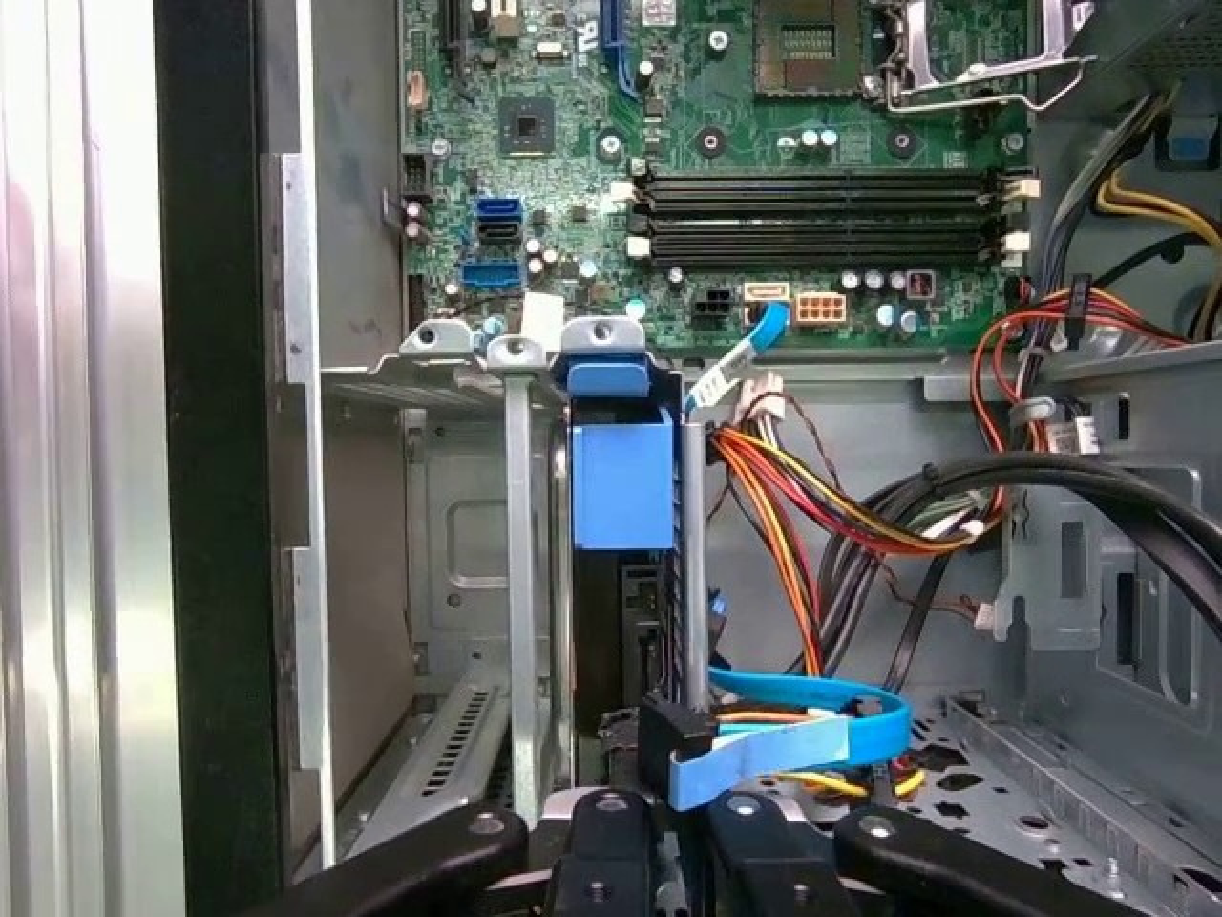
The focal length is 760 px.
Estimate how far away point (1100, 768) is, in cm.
26.3
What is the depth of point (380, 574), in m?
0.27
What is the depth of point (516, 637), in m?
0.17
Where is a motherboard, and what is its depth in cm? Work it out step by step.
Position in the image: (673, 163)
Opposite edges: (403, 177), (1022, 177)
Size in pixels = 1022 - 403 = 619 px
True size ≈ 23.9 cm
Depth = focal length · true size / size in pixels = 760 · 23.9 / 619 = 29.3 cm
